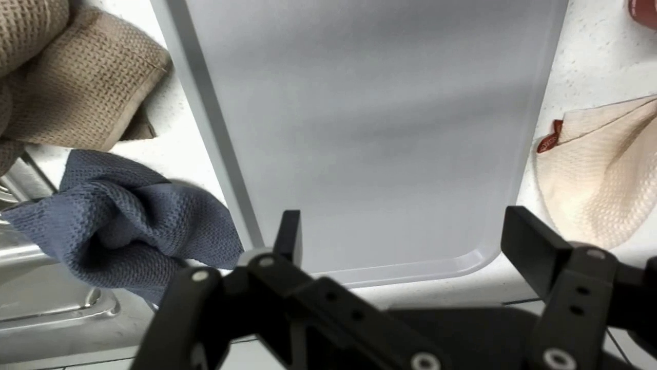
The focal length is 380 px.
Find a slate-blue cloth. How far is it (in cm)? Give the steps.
Location: (138, 221)
Endpoints: (99, 287), (148, 167)
Apparent size = √((148 - 99)² + (287 - 167)²) = 130 px
Actual size ≈ 12.6 cm
Depth = focal length × actual size / apparent size = 380 × 12.6 / 130 = 36.8 cm
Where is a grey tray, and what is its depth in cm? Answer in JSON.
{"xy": [370, 134], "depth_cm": 35.3}
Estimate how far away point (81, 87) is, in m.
0.281
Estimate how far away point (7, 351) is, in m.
0.579
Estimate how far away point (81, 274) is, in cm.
34.7
